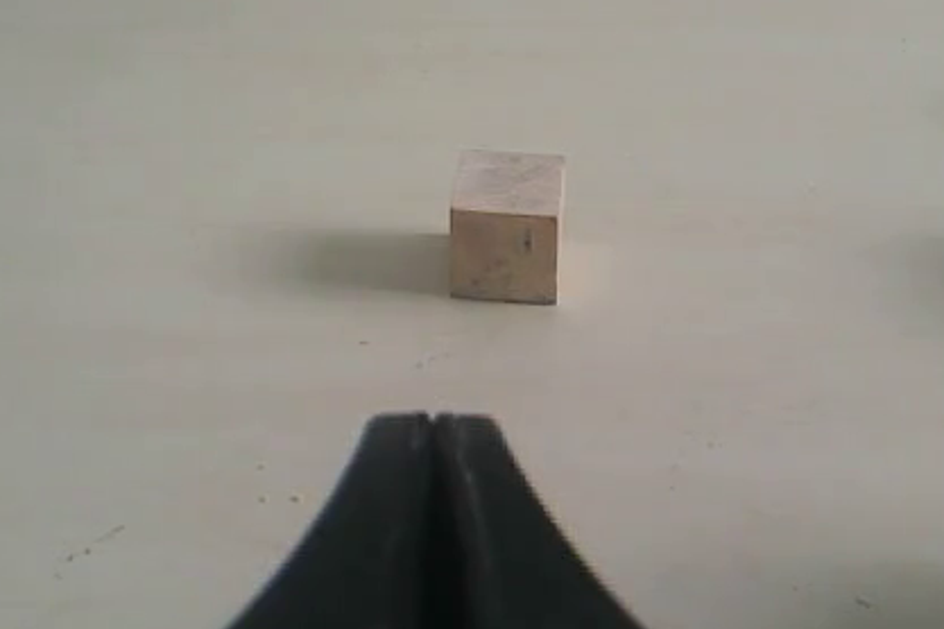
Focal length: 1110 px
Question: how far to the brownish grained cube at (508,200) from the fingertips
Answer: ~26.3 cm

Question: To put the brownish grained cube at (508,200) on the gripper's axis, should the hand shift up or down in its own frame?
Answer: down

